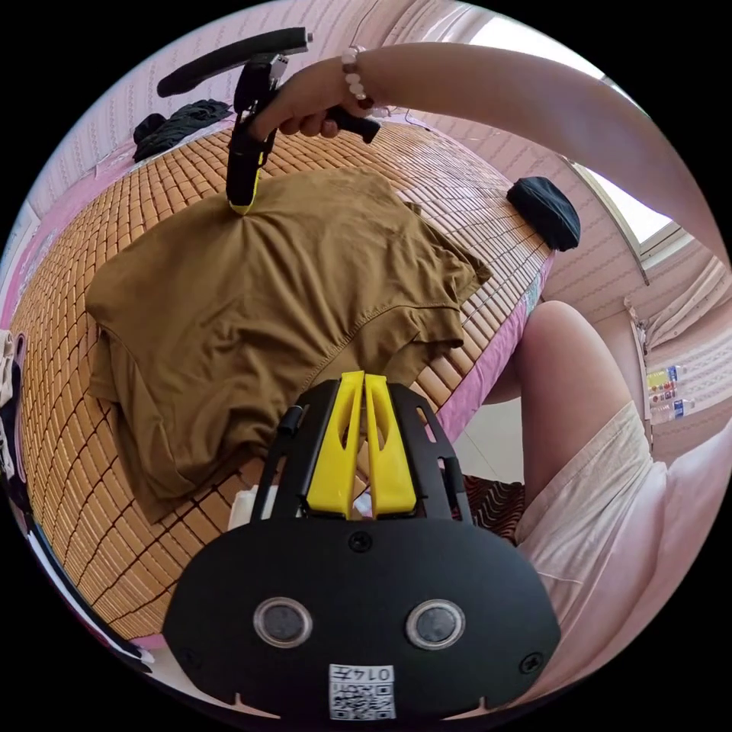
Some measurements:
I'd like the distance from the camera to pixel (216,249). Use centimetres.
16.1cm
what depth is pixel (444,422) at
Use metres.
0.195m
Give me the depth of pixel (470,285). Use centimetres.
24.1cm
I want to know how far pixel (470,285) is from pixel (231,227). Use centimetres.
29.0cm
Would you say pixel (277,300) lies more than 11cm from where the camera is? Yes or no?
yes
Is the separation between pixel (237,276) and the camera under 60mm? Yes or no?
no
